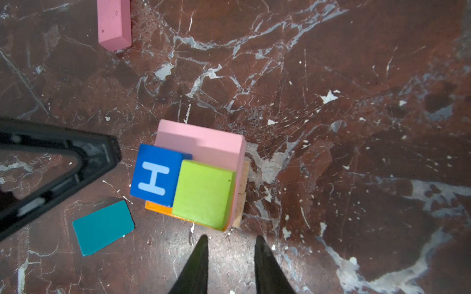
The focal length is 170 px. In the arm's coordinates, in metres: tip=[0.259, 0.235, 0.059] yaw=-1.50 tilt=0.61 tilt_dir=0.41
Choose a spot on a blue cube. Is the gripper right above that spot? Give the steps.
Blue cube: pixel (152, 178)
Spot straight below the gripper: (238, 221)
Offset right in the image: about -0.044 m
Offset up in the image: about 0.034 m
Image right, in the arm's axes = (cos(yaw), sin(yaw)) = (cos(-1.50), sin(-1.50)) = (0.071, -0.997)
Image up, in the arm's axes = (-sin(yaw), cos(yaw)) = (0.997, 0.071)
Move = offset right * image right + offset up * image up = -0.044 * (0.071, -0.997) + 0.034 * (0.997, 0.071) = (0.031, 0.046) m
Target = tip + move = (0.259, 0.235) + (0.031, 0.046) = (0.290, 0.281) m
Length of the move = sqrt(0.031^2 + 0.046^2) = 0.055 m
Lined up (within 0.02 m)? 0.055 >= 0.02, so no
